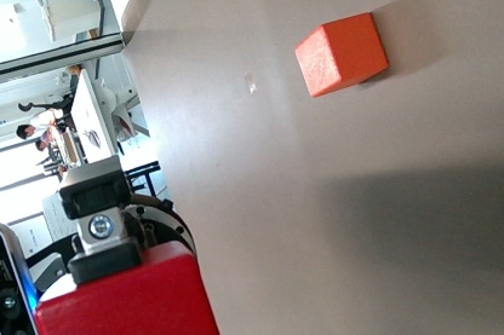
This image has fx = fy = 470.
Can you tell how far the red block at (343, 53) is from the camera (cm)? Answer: 36.6 centimeters.
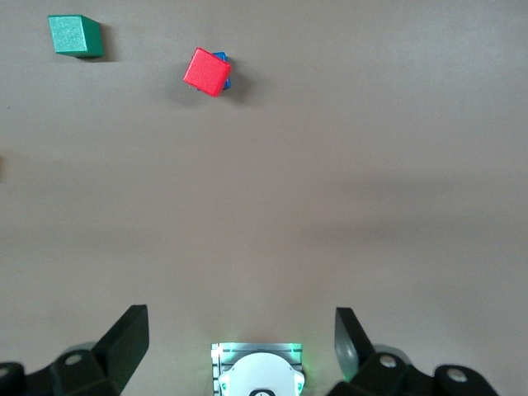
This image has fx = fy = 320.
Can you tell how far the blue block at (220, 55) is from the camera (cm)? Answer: 47.1 centimeters.
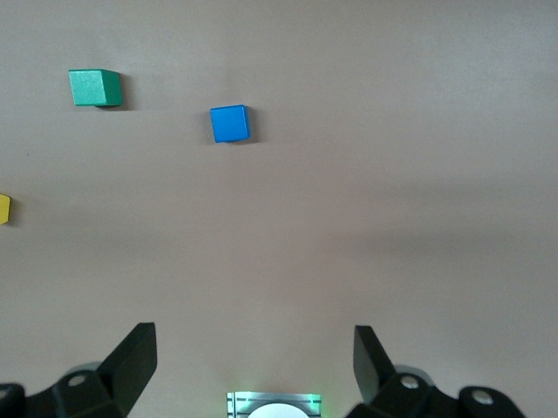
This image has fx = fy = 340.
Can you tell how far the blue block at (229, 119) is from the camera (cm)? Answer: 49.4 centimeters.
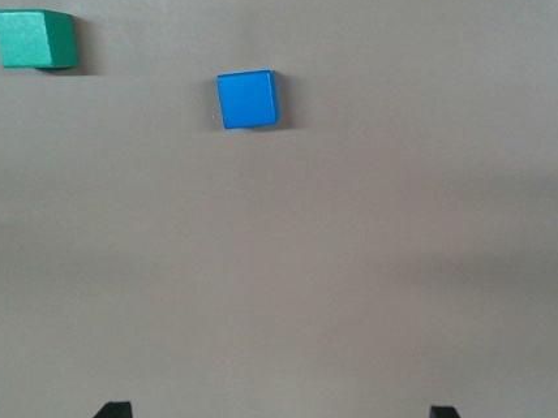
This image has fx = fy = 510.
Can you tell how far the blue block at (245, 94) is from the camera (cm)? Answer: 46.8 centimeters.
